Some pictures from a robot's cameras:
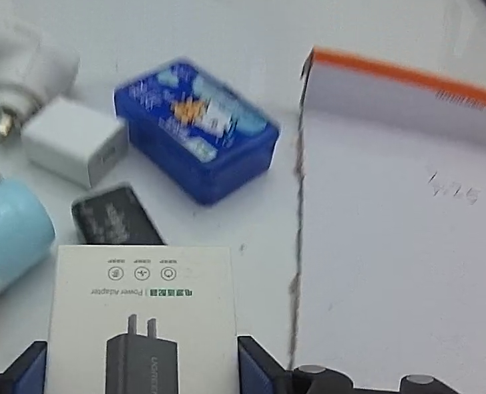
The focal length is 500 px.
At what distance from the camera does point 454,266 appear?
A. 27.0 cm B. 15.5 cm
A. 27.0 cm
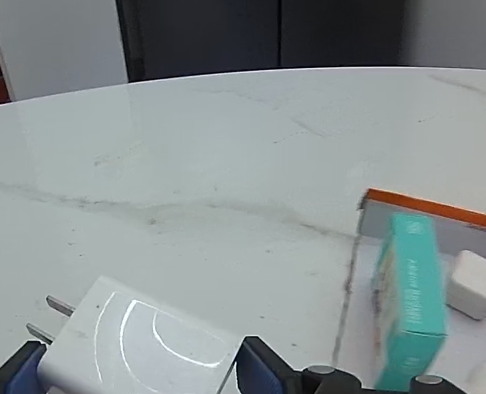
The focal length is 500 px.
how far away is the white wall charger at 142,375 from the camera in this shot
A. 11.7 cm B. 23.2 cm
A. 11.7 cm
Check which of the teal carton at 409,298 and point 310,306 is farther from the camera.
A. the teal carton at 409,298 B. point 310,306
B. point 310,306
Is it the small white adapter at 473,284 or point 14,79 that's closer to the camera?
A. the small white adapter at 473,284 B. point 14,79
A. the small white adapter at 473,284
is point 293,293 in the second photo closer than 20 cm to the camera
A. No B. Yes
A. No
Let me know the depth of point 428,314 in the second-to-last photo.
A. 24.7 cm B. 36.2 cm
A. 24.7 cm
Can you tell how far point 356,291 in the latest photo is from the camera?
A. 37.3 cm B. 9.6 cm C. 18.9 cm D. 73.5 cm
A. 37.3 cm
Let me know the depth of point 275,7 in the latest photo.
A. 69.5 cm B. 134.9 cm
B. 134.9 cm
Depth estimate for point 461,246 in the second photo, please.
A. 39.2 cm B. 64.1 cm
A. 39.2 cm
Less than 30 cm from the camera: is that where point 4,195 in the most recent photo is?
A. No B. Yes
A. No
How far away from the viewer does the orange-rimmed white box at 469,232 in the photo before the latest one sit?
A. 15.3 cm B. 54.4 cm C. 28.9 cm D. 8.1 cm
C. 28.9 cm
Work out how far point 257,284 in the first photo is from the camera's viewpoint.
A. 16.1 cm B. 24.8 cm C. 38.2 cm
B. 24.8 cm
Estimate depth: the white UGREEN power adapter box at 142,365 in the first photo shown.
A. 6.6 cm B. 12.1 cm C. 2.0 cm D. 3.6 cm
B. 12.1 cm
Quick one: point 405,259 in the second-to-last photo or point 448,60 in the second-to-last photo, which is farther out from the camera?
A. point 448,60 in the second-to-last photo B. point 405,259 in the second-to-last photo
A. point 448,60 in the second-to-last photo
